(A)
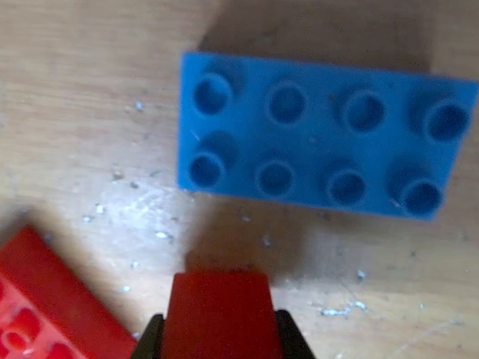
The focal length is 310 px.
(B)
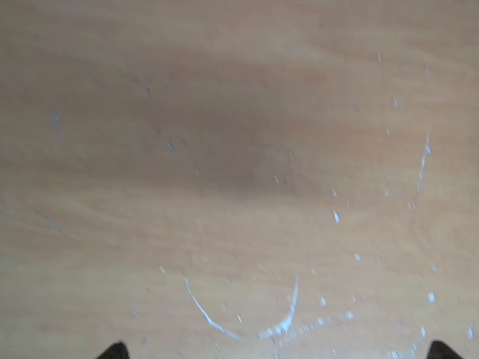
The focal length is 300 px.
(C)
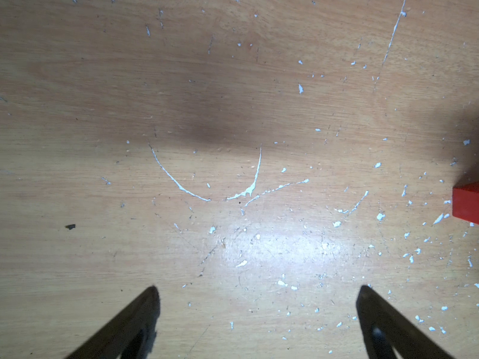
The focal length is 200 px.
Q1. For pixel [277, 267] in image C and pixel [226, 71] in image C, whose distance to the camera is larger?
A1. pixel [277, 267] in image C

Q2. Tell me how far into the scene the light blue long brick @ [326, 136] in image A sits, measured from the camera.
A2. 7.3 cm

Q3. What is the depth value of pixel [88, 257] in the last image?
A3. 19.7 cm

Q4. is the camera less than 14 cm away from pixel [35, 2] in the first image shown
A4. yes

